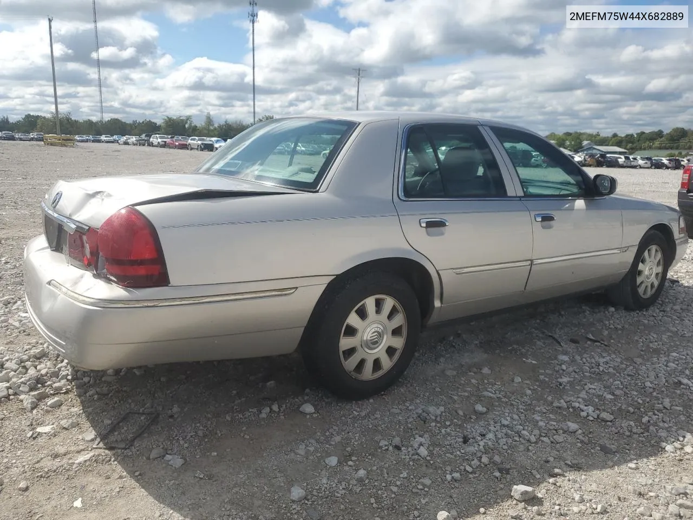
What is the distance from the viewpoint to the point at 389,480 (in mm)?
2654

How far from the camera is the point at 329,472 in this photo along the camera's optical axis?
2.71 metres

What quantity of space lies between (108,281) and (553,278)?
299cm

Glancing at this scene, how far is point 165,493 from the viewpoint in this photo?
2.49 meters

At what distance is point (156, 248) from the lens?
2553 millimetres

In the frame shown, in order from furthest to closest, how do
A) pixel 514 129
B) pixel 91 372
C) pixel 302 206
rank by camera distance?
pixel 514 129 > pixel 91 372 > pixel 302 206

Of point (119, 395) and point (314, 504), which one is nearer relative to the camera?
point (314, 504)

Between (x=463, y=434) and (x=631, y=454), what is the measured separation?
32.8 inches

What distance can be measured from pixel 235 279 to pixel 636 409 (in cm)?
245

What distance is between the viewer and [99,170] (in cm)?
2181

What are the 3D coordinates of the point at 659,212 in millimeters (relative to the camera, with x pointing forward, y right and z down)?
(5105, 2734, -414)

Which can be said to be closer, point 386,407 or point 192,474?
point 192,474

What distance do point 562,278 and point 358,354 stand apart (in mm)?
1863

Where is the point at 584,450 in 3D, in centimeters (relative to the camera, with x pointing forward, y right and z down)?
(297, 121, 97)

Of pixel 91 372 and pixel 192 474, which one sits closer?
pixel 192 474

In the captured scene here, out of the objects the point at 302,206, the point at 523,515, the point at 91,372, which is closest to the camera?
the point at 523,515

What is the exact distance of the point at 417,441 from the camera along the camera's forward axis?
9.77 ft

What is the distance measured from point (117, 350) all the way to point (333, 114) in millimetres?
2039

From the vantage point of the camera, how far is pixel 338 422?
3.13 metres

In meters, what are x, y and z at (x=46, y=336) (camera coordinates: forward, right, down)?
(2.88, -1.48, 0.38)

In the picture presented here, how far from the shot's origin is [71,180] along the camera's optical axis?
340cm

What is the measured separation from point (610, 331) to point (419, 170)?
2.34 metres

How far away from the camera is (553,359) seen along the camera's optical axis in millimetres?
4094
